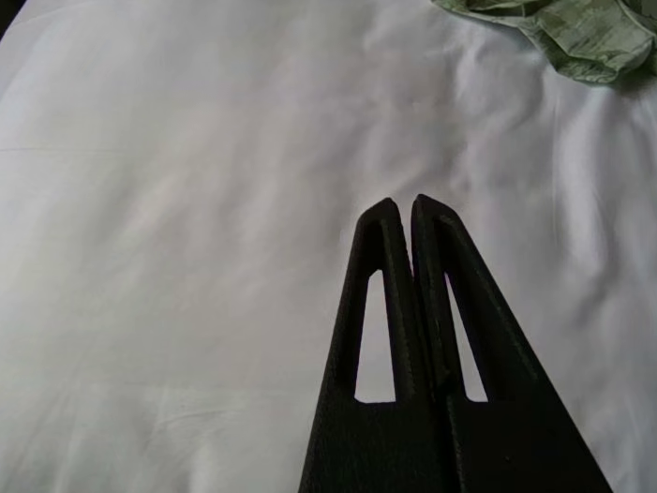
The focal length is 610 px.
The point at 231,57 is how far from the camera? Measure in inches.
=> 17.2 in
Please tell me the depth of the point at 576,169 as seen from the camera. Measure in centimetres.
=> 38.7 cm
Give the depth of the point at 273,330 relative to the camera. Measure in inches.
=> 12.2 in
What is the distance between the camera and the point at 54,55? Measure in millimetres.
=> 418 mm
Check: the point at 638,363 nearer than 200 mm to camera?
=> no
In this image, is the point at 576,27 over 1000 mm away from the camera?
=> no
